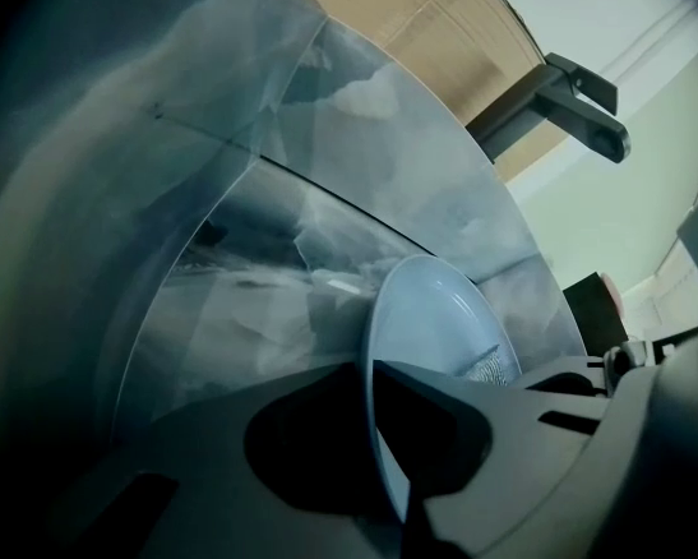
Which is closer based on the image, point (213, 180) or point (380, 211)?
point (213, 180)

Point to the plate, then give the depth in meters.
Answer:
(438, 319), 0.175 meters

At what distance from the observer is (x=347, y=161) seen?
157 millimetres

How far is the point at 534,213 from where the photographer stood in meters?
0.322

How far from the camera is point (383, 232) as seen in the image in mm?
214

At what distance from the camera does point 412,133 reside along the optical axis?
13.0 cm

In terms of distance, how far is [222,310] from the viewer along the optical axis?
88mm

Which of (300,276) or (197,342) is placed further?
(300,276)

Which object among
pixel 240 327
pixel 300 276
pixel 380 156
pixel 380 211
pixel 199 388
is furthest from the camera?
pixel 380 211

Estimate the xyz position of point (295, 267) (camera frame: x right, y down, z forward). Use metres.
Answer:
(-0.036, -0.008, 0.126)

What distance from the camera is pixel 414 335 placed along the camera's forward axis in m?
0.152

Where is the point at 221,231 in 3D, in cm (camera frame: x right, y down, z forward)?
(-7.8, -2.9, 10.5)

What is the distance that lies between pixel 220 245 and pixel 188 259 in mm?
20

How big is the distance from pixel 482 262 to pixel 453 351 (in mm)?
173

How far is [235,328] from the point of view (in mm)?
88

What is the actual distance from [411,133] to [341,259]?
12.2 cm

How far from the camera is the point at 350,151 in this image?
0.148m

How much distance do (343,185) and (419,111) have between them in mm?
95
